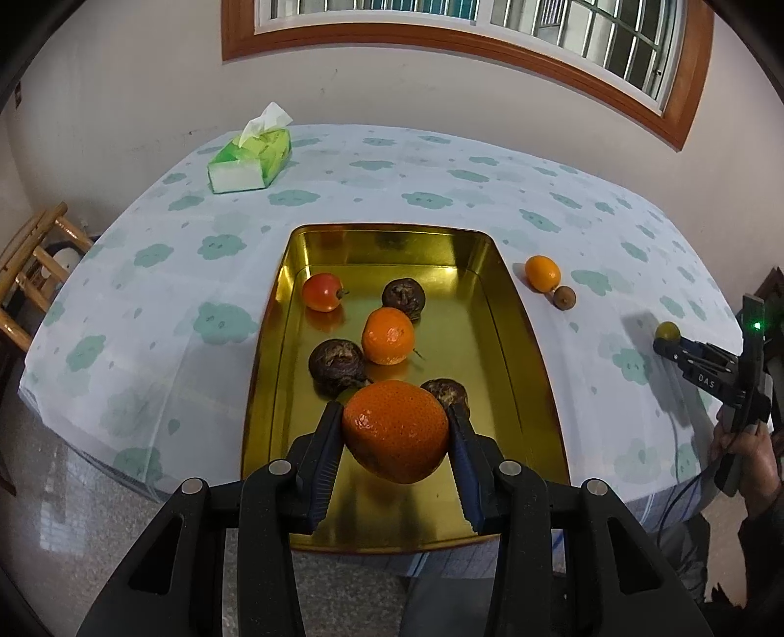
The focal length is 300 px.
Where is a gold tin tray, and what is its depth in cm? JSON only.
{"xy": [520, 343], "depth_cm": 20.4}
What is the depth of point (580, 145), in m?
0.660
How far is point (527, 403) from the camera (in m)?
0.190
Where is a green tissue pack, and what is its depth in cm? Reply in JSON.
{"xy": [251, 162], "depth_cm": 33.1}
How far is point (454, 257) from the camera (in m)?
0.274
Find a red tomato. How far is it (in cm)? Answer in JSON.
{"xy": [321, 292], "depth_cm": 22.7}
